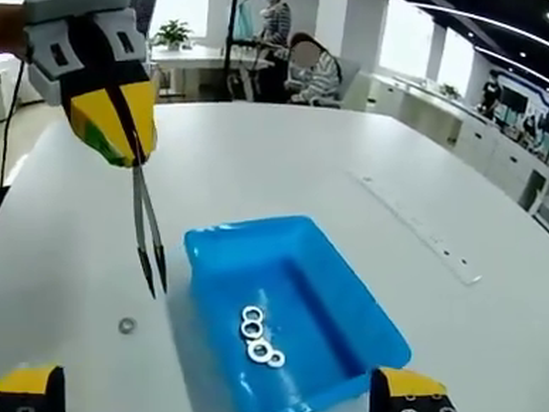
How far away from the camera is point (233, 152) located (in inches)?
20.66

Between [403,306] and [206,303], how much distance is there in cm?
20.7

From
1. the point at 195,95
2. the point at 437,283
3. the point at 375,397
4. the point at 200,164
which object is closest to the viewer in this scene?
the point at 375,397

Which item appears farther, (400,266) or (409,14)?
(409,14)

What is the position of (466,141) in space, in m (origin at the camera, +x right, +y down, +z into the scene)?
(1.652, -0.581, 2.148)

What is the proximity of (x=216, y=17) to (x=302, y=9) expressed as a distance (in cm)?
127.7

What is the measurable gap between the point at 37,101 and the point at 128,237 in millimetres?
4686

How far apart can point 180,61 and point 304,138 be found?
1799 mm

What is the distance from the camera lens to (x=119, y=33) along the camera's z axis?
0.521 ft

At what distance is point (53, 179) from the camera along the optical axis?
368 millimetres

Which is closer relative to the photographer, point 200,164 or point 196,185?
point 196,185

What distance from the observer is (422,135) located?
3.299 ft

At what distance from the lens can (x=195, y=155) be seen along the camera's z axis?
1.618 feet

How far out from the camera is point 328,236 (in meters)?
0.364

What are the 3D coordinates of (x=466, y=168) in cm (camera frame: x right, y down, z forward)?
(61.6, -13.3, 81.3)

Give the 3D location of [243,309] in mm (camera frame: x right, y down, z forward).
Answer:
(-25, 88, 246)

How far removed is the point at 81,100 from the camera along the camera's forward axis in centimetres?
12.7

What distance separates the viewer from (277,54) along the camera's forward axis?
2159 millimetres

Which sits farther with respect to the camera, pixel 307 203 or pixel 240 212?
pixel 307 203

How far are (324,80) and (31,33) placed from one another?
7.283 ft

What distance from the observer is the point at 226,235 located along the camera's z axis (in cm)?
25.7

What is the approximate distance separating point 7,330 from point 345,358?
0.292 meters

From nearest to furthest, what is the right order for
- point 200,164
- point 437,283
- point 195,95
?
point 437,283, point 200,164, point 195,95
